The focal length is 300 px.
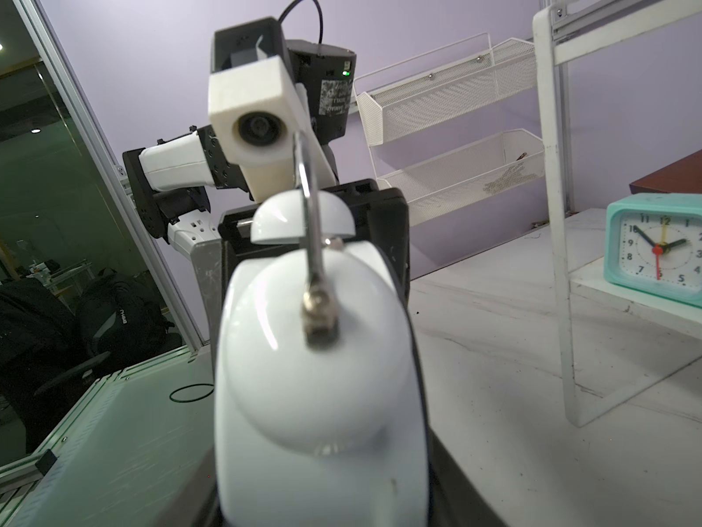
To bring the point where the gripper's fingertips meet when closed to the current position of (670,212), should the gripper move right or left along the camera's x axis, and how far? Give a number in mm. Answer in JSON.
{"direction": "right", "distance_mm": 213}

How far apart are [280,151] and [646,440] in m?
0.410

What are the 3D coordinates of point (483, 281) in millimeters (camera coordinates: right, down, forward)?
(267, 33, 636)

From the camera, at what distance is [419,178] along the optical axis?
70.9cm

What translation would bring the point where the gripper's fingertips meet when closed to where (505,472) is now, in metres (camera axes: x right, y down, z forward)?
(0.161, 0.145, 0.219)

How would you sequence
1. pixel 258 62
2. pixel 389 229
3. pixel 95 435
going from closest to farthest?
1. pixel 258 62
2. pixel 389 229
3. pixel 95 435

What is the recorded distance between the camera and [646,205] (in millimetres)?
221

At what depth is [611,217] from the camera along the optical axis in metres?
0.240

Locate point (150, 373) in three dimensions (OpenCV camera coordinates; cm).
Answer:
(-49.7, 25.2, 68.8)

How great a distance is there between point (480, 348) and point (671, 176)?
0.317 meters

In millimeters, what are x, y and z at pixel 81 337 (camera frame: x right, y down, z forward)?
(-1271, 328, 1277)

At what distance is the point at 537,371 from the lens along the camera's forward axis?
1.347 ft

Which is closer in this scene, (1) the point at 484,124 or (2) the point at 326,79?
(2) the point at 326,79

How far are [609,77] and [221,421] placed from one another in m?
0.896

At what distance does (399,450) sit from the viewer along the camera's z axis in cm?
5.8

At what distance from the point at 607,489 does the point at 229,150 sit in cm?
39.3

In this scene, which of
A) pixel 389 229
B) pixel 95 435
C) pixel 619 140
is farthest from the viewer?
pixel 619 140

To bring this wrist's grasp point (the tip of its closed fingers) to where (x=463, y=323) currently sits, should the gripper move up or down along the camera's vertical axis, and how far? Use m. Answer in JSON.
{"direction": "down", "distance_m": 0.047}

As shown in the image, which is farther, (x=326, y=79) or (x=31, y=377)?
(x=31, y=377)

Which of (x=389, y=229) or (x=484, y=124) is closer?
(x=389, y=229)

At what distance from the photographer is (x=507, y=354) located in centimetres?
44.7

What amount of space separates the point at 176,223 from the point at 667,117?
2.880 feet

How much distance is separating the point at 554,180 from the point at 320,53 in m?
0.200

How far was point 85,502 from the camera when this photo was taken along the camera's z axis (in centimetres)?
40.3

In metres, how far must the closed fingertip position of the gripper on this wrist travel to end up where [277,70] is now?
0.118

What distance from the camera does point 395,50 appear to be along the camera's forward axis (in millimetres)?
638

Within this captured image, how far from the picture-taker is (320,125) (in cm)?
20.8
